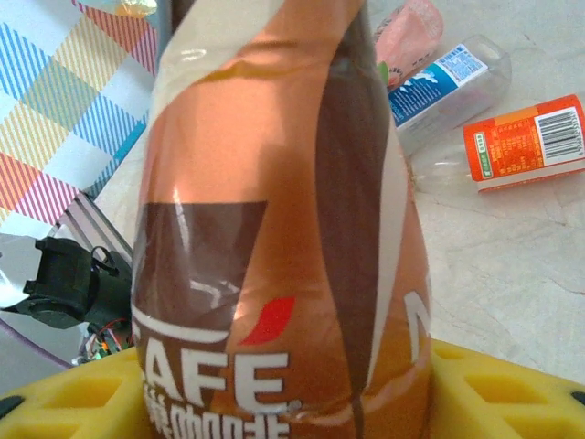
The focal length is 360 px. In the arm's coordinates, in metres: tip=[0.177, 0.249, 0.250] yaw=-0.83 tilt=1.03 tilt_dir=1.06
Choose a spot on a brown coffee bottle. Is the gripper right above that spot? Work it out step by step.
Brown coffee bottle: at (274, 210)
Spot straight below the gripper: (293, 356)
Gap right in the image ≈ 0.020 m (measured parallel to the ground, though from here the point appears left of the landing spot)
Gap up in the image ≈ 0.016 m
Image right, in the arm's axes = (cos(yaw), sin(yaw)) = (cos(-0.83), sin(-0.83)) = (0.675, -0.738)
Image up, in the arm's axes = (-sin(yaw), cos(yaw)) = (0.738, 0.675)
Move = gap right × image right + gap up × image up = 0.020 × (0.675, -0.738) + 0.016 × (0.738, 0.675) = (0.025, -0.004) m
New position = tip + move = (0.177, 0.249) + (0.025, -0.004) = (0.202, 0.245) m
Distance to move = √(0.025² + (-0.004)²) = 0.025 m
Lined up (within 0.02 m)? 0.025 ≥ 0.02, so no
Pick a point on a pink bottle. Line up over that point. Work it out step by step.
Pink bottle: at (411, 32)
Spot straight below the gripper: (293, 356)
Gap right in the image ≈ 0.048 m
Gap up in the image ≈ 0.321 m
Image right, in the arm's axes = (cos(yaw), sin(yaw)) = (cos(-0.83), sin(-0.83)) = (0.675, -0.738)
Image up, in the arm's axes = (-sin(yaw), cos(yaw)) = (0.738, 0.675)
Move = gap right × image right + gap up × image up = 0.048 × (0.675, -0.738) + 0.321 × (0.738, 0.675) = (0.269, 0.181) m
New position = tip + move = (0.177, 0.249) + (0.269, 0.181) = (0.446, 0.430) m
Distance to move = √(0.269² + 0.181²) = 0.324 m
Lined up to begin with (within 0.02 m)? 0.324 ≥ 0.02, so no
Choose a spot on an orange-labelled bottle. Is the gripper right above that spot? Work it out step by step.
Orange-labelled bottle: at (526, 146)
Spot straight below the gripper: (293, 356)
Gap right in the image ≈ 0.103 m
Gap up in the image ≈ 0.157 m
Image right, in the arm's axes = (cos(yaw), sin(yaw)) = (cos(-0.83), sin(-0.83)) = (0.675, -0.738)
Image up, in the arm's axes = (-sin(yaw), cos(yaw)) = (0.738, 0.675)
Move = gap right × image right + gap up × image up = 0.103 × (0.675, -0.738) + 0.157 × (0.738, 0.675) = (0.185, 0.030) m
New position = tip + move = (0.177, 0.249) + (0.185, 0.030) = (0.362, 0.279) m
Distance to move = √(0.185² + 0.030²) = 0.187 m
Lined up (within 0.02 m)? 0.187 ≥ 0.02, so no
